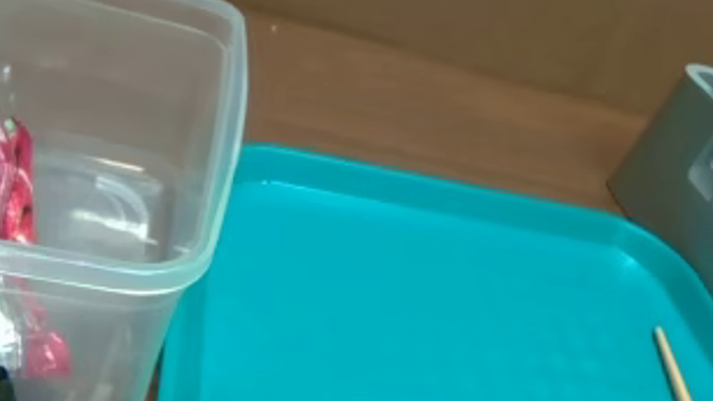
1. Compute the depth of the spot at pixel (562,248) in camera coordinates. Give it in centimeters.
45.1
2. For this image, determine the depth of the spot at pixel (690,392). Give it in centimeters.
37.9
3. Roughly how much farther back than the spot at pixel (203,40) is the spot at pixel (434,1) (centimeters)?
27.3
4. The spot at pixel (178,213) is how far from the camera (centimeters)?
33.2
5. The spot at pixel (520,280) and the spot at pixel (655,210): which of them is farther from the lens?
spot at pixel (655,210)
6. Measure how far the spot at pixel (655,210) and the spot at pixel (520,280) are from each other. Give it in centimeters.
14.1
